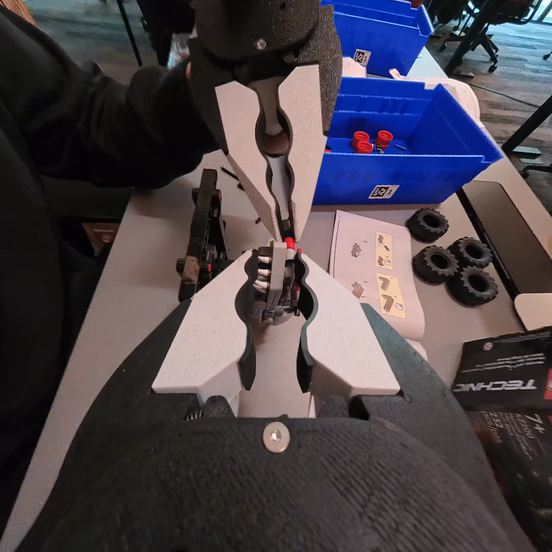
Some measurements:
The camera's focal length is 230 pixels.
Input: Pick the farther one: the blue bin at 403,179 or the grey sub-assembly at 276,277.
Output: blue bin
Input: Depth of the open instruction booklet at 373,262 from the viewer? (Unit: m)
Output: 0.349
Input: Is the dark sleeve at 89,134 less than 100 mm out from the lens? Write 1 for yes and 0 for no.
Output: 0
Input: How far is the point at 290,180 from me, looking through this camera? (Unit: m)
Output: 0.147
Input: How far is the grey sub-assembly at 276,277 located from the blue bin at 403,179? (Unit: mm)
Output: 326
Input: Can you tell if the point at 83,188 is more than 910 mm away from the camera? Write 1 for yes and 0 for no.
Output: 0
